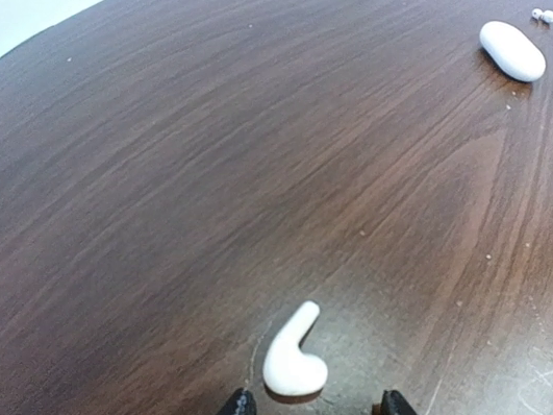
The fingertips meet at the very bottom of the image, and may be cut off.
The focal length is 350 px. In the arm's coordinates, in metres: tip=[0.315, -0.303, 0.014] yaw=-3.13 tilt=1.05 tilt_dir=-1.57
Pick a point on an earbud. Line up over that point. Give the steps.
Earbud: pixel (292, 371)
Where the gripper would land: (317, 408)
Error right in the picture ≈ -0.008 m
Error up in the picture ≈ 0.011 m
Picture right, in the arm's axes = (cos(yaw), sin(yaw)) = (cos(-3.13), sin(-3.13)) = (-1.000, -0.012)
Picture up, in the arm's axes = (-sin(yaw), cos(yaw)) = (0.012, -1.000)
Move = error right × picture right + error up × picture up = -0.008 × (-1.000, -0.012) + 0.011 × (0.012, -1.000) = (0.008, -0.011) m
Goal = tip + move = (0.315, -0.303) + (0.008, -0.011) = (0.323, -0.314) m
Distance to move = √(0.008² + (-0.011)²) = 0.014 m
Lined up to begin with (within 0.02 m)? 0.014 < 0.02, so yes
